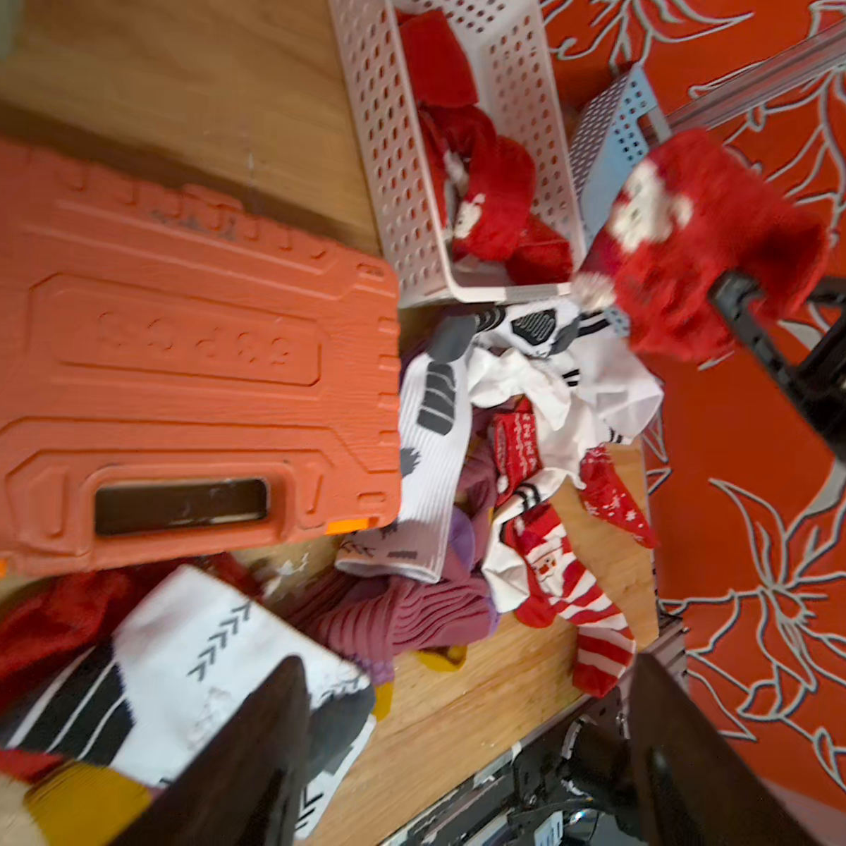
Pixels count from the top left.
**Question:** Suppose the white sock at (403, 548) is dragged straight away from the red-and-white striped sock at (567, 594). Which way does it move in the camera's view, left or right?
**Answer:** Left

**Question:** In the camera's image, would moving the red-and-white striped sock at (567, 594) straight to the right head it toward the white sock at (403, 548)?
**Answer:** No

